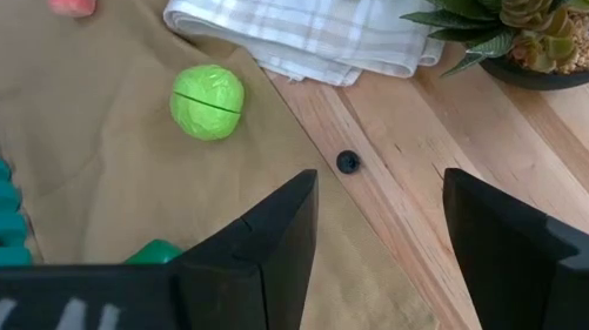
Can you tell which is nearer the fingertips, the small black knob at pixel (347, 161) or the white cloth at pixel (307, 2)? Reply in plain English.
Answer:
Comparing the small black knob at pixel (347, 161) with the white cloth at pixel (307, 2), the fingertips are nearer to the small black knob.
